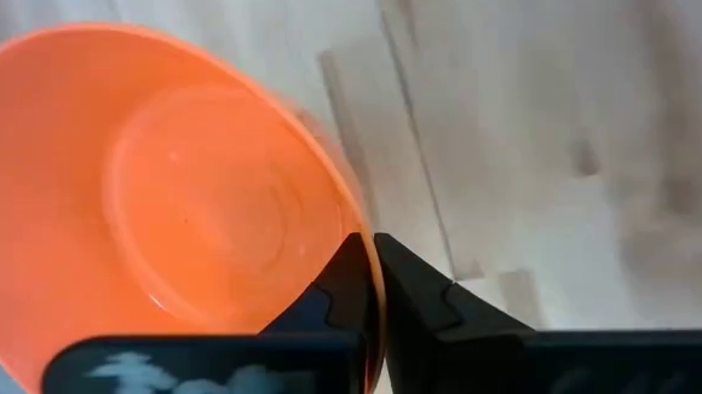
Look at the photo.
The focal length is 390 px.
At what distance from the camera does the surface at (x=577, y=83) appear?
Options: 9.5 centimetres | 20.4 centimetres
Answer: 20.4 centimetres
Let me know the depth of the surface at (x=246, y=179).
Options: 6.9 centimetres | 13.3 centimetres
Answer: 13.3 centimetres
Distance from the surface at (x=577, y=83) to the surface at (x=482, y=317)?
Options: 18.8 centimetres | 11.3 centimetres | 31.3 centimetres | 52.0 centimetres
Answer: 18.8 centimetres
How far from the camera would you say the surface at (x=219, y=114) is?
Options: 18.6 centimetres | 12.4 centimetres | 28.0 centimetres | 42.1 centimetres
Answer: 12.4 centimetres
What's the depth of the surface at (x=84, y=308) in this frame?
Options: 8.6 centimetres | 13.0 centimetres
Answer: 13.0 centimetres
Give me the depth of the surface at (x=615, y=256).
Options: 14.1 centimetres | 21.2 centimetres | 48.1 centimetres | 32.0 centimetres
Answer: 21.2 centimetres
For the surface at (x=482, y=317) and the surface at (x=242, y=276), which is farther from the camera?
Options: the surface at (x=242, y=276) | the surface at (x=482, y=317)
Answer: the surface at (x=242, y=276)
